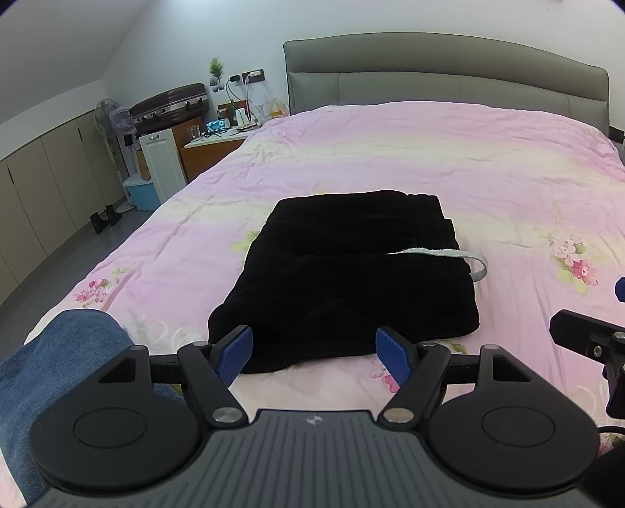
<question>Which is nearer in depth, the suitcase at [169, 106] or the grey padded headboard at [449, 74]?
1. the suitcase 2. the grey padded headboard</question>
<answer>2.</answer>
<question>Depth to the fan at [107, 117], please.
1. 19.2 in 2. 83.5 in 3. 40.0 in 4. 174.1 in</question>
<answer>2.</answer>
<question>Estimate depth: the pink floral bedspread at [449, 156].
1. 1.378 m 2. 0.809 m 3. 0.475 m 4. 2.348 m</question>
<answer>2.</answer>
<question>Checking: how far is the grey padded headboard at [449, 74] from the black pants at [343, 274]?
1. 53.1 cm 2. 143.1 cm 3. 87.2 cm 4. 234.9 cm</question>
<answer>2.</answer>
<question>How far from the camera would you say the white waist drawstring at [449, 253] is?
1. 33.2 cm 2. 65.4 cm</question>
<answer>1.</answer>
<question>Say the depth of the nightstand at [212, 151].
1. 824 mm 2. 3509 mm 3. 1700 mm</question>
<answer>3.</answer>
